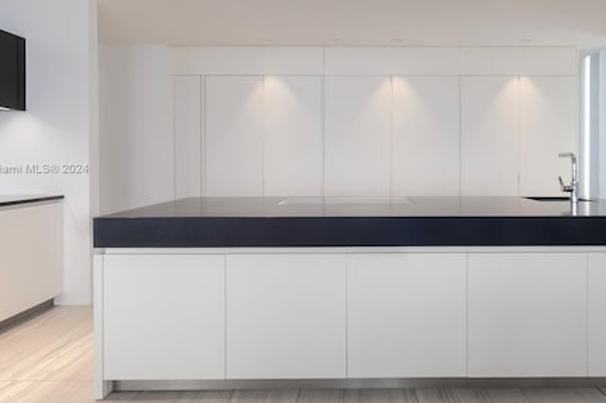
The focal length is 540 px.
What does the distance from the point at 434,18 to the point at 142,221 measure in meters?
3.31

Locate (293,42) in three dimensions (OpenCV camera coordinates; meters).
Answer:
(-0.10, -1.71, 5.79)

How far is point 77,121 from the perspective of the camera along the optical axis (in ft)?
14.4

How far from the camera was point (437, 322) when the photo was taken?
8.15ft

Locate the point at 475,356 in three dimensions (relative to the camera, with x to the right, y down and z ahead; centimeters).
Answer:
(80, 71, 248)

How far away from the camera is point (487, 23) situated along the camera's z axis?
479 cm

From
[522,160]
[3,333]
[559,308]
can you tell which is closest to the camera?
[559,308]

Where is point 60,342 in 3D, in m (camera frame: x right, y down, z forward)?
(-1.50, 0.87, 3.63)

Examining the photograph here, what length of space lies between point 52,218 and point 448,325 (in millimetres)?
3160

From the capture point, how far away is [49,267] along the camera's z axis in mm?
4305

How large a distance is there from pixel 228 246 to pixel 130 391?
0.87 meters

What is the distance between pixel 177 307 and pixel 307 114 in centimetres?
384

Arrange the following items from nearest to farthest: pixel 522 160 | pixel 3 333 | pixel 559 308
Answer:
pixel 559 308, pixel 3 333, pixel 522 160

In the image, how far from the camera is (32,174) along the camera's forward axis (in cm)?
444

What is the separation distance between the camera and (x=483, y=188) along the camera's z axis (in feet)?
19.7

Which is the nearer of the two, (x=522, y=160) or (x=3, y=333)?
(x=3, y=333)

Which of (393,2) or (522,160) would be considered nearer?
(393,2)

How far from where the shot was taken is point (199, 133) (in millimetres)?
6181

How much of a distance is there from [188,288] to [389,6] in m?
2.90

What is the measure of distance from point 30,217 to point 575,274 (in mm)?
3565

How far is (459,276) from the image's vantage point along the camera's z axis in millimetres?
2459

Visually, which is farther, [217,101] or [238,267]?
[217,101]

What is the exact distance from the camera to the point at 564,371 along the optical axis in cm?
244
